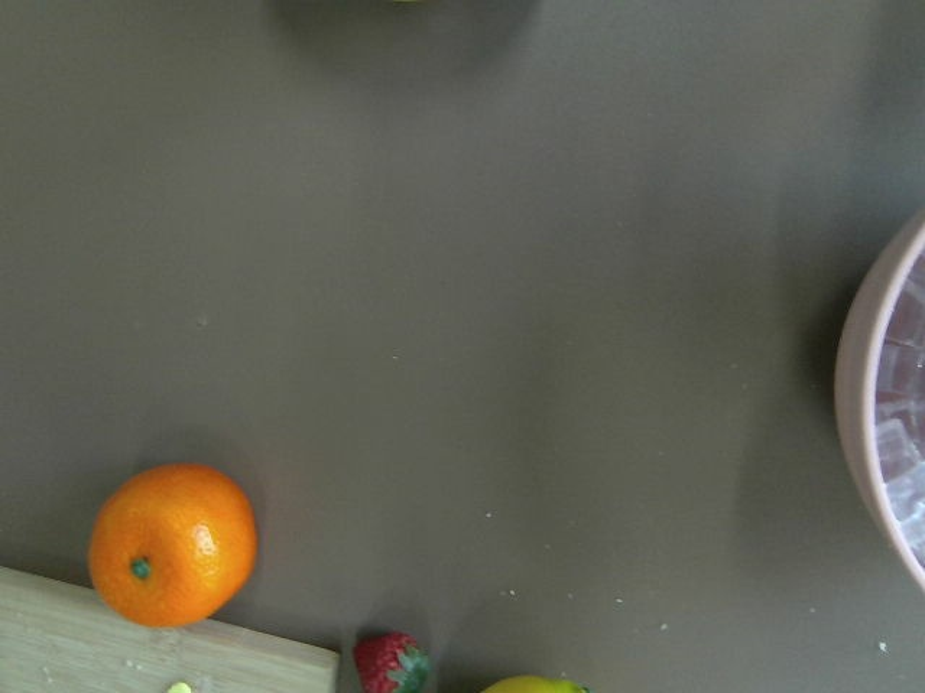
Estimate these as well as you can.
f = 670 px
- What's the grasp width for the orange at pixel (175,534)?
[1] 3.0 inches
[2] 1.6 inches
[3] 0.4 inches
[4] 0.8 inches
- [1]
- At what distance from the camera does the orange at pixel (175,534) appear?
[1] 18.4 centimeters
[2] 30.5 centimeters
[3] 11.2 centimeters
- [2]
